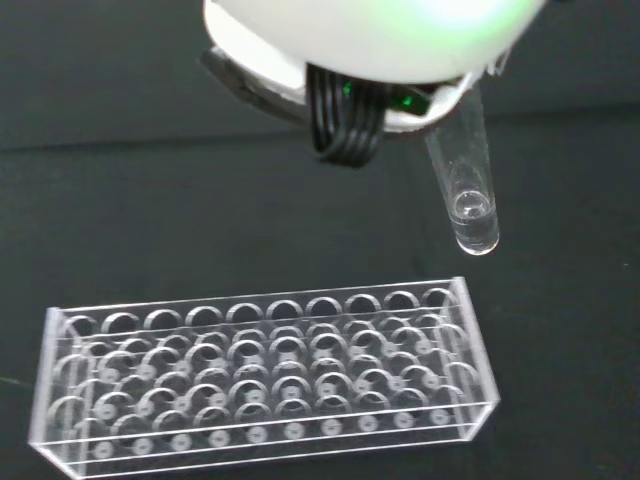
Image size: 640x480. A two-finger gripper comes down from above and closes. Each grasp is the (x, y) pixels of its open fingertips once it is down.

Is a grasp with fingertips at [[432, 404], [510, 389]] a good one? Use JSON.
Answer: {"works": true}

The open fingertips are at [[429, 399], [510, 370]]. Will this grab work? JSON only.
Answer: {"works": true}

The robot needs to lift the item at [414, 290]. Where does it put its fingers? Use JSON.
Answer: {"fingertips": [[398, 372], [518, 387]]}

